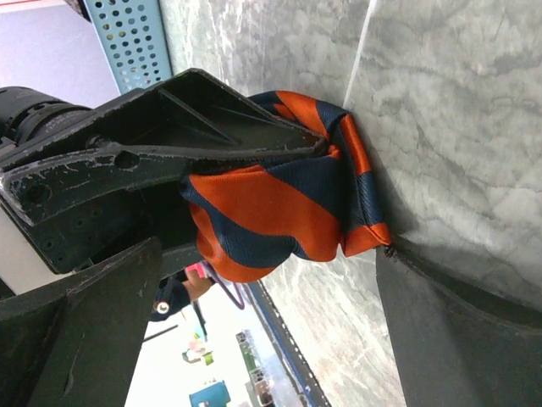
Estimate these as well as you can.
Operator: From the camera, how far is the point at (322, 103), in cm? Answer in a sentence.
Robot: The photo places the point at (322, 103) at a depth of 14.8 centimetres.
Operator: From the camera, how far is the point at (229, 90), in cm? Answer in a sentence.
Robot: The photo places the point at (229, 90) at a depth of 17.4 centimetres.
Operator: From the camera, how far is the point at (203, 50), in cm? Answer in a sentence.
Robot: The photo places the point at (203, 50) at a depth of 33.0 centimetres.
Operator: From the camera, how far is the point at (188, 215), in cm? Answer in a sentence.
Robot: The photo places the point at (188, 215) at a depth of 17.3 centimetres.
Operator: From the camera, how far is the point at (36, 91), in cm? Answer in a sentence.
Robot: The photo places the point at (36, 91) at a depth of 22.6 centimetres.
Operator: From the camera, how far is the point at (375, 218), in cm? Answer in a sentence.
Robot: The photo places the point at (375, 218) at a depth of 13.5 centimetres.
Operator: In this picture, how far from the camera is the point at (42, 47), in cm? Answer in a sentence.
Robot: From the viewpoint of this photo, the point at (42, 47) is 69.1 centimetres away.
